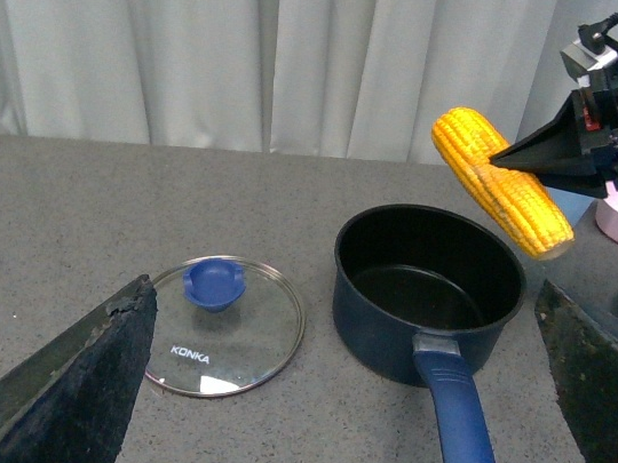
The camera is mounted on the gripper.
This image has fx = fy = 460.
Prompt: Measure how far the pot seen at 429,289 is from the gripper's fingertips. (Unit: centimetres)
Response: 41.4 cm.

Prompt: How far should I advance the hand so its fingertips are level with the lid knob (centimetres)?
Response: 25.3 cm.

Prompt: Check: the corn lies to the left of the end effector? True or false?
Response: False.

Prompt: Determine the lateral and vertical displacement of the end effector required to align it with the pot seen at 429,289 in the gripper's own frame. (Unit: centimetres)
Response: Right 12.9 cm / down 25.3 cm.

